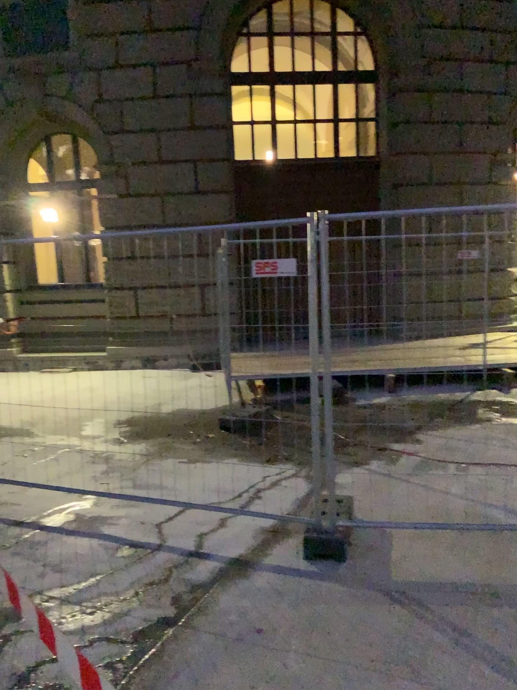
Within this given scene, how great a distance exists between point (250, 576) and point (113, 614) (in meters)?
0.74

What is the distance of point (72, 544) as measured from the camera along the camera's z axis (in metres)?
3.51

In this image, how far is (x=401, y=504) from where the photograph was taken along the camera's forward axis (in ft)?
12.7

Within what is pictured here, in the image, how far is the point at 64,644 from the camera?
2564 millimetres

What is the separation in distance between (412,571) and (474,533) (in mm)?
593

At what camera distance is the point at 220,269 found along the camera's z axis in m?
3.47

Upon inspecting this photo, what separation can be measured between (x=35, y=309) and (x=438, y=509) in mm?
3102

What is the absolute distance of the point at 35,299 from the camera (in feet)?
13.4

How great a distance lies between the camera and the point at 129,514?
3.93 meters

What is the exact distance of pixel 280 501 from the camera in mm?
4090

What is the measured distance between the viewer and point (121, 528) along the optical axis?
3.73 meters

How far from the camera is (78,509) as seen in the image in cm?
399

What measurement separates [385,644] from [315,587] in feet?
1.75

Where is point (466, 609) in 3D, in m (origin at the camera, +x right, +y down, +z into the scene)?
(0.99, 1.29, 2.72)

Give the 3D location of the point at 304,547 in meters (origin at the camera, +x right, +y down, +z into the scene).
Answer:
(0.28, 1.23, 3.37)

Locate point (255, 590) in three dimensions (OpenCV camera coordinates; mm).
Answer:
(-8, 1308, 2963)
